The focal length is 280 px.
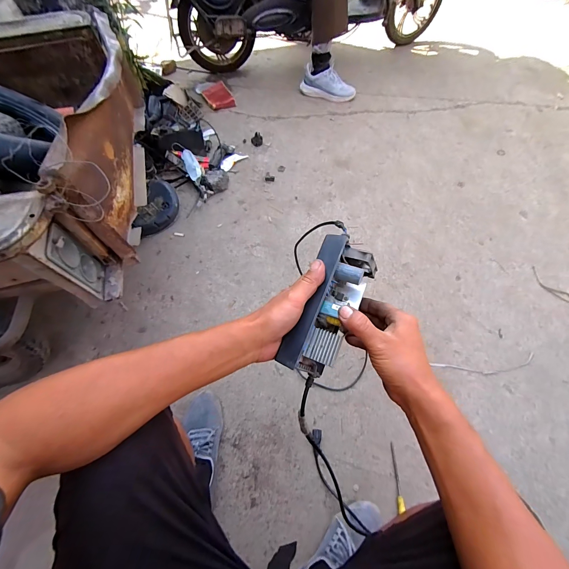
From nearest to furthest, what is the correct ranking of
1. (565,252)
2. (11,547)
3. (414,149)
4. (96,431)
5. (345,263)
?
(96,431) → (345,263) → (11,547) → (565,252) → (414,149)

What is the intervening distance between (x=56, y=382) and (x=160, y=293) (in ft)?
2.436

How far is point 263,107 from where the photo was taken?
1433 mm

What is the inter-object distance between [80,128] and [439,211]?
114.4 cm

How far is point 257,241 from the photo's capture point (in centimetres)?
106.2

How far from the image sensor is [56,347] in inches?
34.61

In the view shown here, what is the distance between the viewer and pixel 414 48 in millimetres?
1637

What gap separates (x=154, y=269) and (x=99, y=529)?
805 millimetres

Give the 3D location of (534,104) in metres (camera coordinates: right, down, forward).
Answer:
(1.211, -0.870, 1.368)

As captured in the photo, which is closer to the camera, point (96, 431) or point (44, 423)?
point (44, 423)

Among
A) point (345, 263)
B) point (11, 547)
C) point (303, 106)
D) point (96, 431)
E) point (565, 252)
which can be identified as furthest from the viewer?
point (303, 106)

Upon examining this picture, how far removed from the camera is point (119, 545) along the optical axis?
1.020 feet

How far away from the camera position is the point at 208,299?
945 mm

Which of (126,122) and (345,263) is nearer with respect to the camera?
(345,263)

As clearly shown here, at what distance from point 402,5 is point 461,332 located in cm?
171.9

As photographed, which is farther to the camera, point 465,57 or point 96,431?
point 465,57

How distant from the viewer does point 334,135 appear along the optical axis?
1.327m

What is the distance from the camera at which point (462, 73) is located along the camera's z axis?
148.6 cm

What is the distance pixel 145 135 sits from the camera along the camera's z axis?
120.8cm

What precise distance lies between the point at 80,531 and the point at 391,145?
4.914 feet

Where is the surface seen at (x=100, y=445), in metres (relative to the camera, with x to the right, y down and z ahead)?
(-0.177, 0.154, 0.272)

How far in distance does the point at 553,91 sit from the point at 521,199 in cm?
76.6

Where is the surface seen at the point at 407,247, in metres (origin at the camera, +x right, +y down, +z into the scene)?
(0.453, -0.137, 1.044)
